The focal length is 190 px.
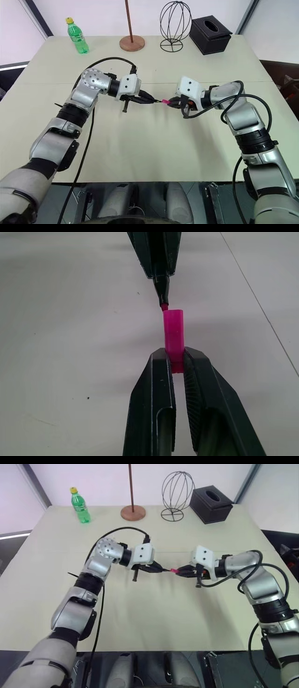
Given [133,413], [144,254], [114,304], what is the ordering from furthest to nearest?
1. [114,304]
2. [144,254]
3. [133,413]

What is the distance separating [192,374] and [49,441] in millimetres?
135

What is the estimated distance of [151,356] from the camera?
0.085 m

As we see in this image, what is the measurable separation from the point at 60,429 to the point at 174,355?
0.120 metres

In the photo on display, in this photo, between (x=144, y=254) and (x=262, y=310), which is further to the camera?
(x=262, y=310)

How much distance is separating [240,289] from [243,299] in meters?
0.019

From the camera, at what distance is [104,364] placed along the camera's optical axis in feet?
0.578

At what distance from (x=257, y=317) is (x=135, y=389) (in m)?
0.234

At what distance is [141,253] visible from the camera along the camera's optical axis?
0.112 meters

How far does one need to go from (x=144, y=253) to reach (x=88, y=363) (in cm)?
11.1

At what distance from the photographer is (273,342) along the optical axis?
8.86 inches

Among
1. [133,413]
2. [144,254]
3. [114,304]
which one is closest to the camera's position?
[133,413]

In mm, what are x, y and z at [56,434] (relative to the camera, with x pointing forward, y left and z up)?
(147, 73, -73)

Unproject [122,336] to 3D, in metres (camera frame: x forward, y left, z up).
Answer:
(0.192, 0.025, 0.007)

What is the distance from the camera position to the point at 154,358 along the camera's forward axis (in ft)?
0.261

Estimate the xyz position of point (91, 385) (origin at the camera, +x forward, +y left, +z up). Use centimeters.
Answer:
(16.6, 5.1, -3.7)

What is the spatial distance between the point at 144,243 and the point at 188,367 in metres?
0.080

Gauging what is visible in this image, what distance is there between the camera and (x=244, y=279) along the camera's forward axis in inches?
10.74

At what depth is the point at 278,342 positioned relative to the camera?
227 millimetres

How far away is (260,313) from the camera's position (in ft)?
0.806

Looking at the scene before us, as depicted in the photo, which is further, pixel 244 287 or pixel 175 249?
pixel 244 287

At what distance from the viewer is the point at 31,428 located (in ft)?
0.478
